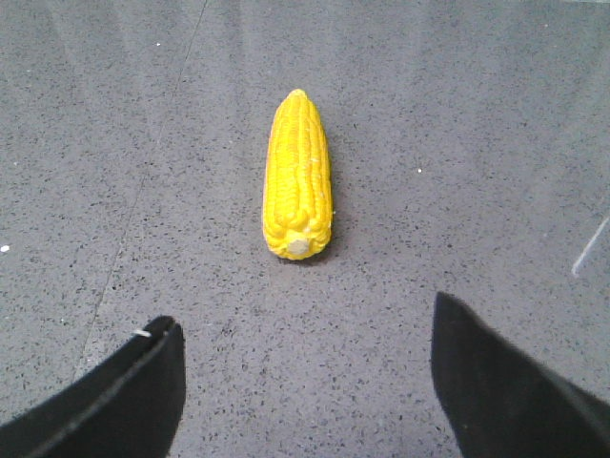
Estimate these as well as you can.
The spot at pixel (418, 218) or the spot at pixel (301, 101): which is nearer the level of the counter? The spot at pixel (418, 218).
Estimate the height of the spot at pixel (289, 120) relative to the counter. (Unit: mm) 43 mm.
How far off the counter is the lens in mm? 267 mm.
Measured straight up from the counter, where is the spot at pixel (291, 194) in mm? 49 mm.
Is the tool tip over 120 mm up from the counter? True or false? True.
